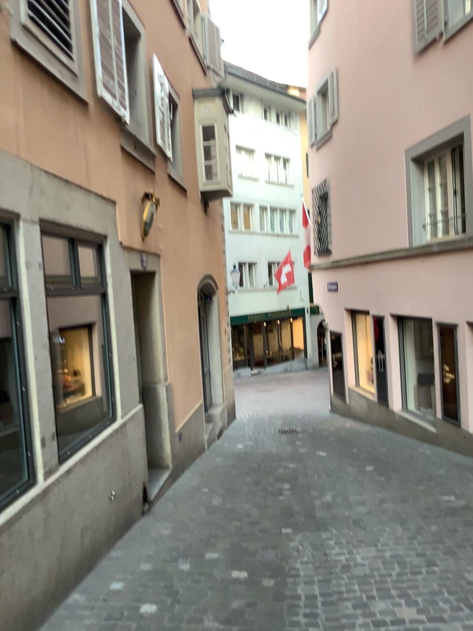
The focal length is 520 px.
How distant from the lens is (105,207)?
15.3ft

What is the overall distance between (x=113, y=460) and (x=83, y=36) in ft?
11.6

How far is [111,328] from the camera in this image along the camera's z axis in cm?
473

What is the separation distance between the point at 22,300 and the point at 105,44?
2.91 m

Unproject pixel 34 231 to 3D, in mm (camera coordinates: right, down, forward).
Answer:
(-1277, -515, 3289)

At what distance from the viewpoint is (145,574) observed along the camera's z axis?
372 cm

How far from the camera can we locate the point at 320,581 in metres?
3.51

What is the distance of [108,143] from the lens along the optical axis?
4.75 m

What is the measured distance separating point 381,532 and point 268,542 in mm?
932

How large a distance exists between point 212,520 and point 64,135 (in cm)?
346

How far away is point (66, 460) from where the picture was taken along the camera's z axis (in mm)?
3539

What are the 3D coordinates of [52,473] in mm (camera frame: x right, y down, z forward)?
(-1187, 1019, 3342)

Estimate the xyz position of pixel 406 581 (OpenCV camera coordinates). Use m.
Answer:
(1.11, 1.76, 3.44)

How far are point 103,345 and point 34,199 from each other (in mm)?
1632

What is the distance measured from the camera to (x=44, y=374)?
3.35 meters

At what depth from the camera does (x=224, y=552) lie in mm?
4059

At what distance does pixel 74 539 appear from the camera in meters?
3.58

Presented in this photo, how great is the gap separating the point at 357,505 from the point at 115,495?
2229 millimetres
